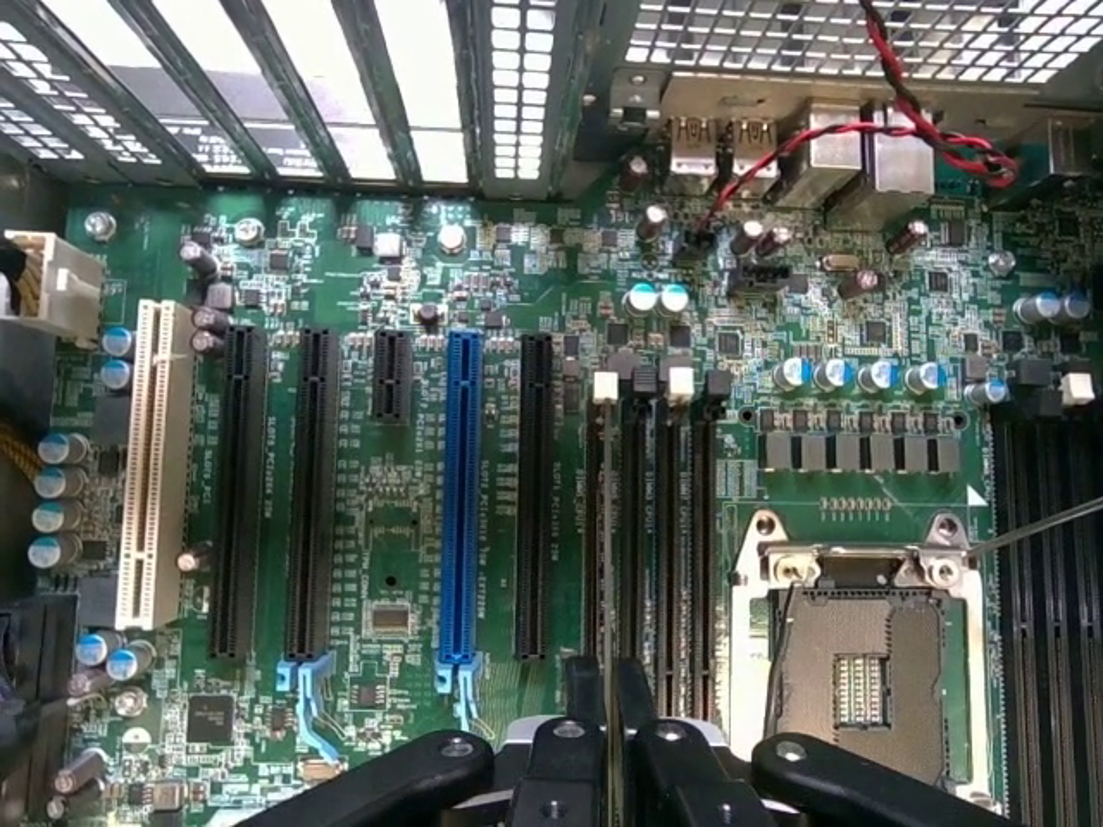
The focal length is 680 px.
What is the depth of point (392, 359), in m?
0.190
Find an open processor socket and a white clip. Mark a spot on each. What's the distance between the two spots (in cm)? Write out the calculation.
Open processor socket: at (855, 665), depth ≈ 19.6 cm
White clip: at (604, 385), depth ≈ 18.4 cm
Difference in the image plane ≈ 11.0 cm
Depth difference = 19.6 − 18.4 = 1.2 cm
Distance = √(difference in the image plane² + depth difference²) = √(11.0² + 1.2²) = 11.1 cm
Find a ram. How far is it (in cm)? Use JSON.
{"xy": [604, 569], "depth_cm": 19.3}
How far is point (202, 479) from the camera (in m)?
0.189
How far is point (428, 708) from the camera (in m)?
0.188
